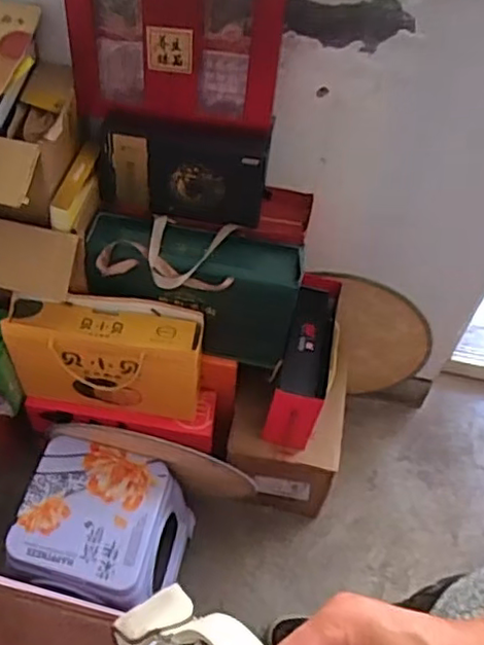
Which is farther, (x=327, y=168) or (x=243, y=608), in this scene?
(x=243, y=608)

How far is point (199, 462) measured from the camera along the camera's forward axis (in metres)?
1.168

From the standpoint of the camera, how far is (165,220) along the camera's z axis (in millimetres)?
1126

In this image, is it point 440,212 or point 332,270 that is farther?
point 332,270

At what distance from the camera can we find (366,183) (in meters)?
1.171

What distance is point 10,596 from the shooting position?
776 millimetres

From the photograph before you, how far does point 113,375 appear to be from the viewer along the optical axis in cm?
119.0

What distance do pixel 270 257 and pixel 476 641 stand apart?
821mm

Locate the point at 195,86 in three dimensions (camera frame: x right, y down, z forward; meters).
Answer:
(-0.075, -0.373, 0.997)

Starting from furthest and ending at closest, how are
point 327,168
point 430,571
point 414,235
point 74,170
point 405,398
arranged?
1. point 405,398
2. point 430,571
3. point 414,235
4. point 327,168
5. point 74,170

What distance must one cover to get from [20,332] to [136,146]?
0.391 metres

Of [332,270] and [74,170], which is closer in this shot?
[74,170]

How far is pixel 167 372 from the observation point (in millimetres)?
1200

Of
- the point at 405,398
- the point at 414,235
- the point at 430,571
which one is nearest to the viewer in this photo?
the point at 414,235

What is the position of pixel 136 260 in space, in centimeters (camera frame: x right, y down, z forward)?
(-18.2, -10.6, 108.7)

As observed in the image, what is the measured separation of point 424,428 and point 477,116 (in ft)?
2.771

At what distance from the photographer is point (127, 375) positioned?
3.907 feet

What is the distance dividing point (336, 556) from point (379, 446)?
0.963 ft

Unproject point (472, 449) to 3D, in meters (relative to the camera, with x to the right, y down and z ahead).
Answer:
(0.536, 0.295, 1.644)

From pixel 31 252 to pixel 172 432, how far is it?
1.500 feet

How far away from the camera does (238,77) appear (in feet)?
3.239

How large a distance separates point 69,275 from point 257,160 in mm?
387

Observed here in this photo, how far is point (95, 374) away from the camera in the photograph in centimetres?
119.3
